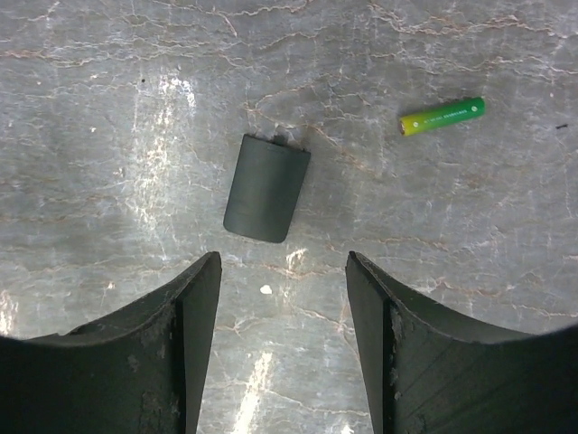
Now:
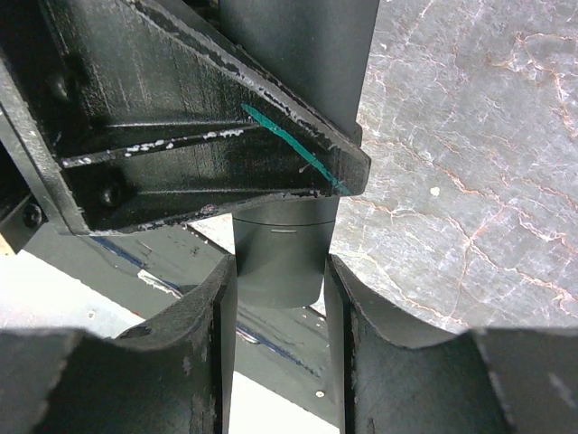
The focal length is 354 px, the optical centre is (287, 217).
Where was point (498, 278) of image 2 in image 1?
hidden
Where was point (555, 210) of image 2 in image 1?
[415, 257]
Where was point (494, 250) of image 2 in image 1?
hidden
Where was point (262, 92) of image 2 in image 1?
moved
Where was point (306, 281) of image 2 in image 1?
moved
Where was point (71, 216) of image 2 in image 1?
out of view
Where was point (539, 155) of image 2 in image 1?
[355, 210]
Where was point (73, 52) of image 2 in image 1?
out of view
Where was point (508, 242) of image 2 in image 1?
hidden
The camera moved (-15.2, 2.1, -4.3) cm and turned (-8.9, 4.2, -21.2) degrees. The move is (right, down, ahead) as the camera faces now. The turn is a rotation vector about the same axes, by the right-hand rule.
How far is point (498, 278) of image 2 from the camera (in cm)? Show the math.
Match in image 1: hidden, so can't triangulate
Estimated depth: about 30.1 cm
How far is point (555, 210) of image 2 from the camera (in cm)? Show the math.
Match in image 1: (415, 257)
Lens distortion: small
With the camera's turn undone = (415, 257) rotated by (8.9, -4.2, 21.2) degrees = (373, 240)
Disparity in x = 373 - 555 = -182 px
Pixels from centre = 373 - 287 = 86 px
Depth = (focal length * move right - pixels from centre * move ahead) / disparity = (354 * (-15.2) - 86 * (-4.3)) / (-182) = (-5380.8 - (-369.8)) / (-182) = -5011 / (-182) = 27.5 cm
